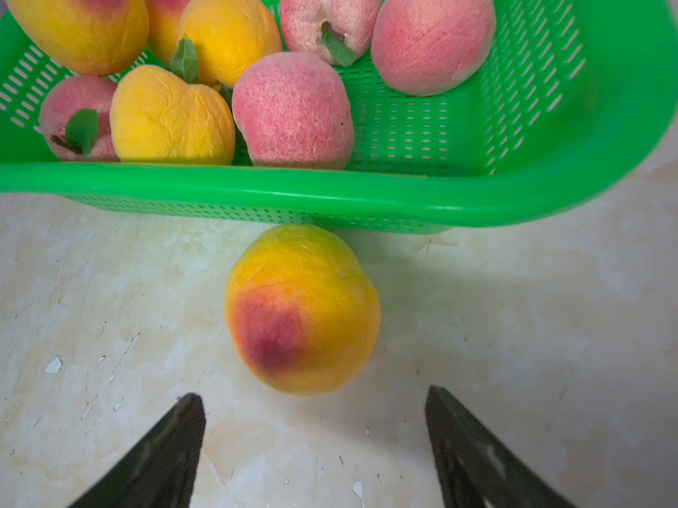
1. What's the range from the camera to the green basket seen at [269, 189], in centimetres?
Roughly 10.3 centimetres.
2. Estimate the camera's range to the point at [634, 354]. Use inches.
Roughly 6.1 inches.
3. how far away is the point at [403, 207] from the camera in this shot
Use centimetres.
Roughly 9.6 centimetres.
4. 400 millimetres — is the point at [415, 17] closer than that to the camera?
Yes.
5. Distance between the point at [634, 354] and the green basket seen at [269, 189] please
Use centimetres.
Roughly 19.1 centimetres.
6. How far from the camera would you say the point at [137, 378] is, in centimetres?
Roughly 18.3 centimetres.
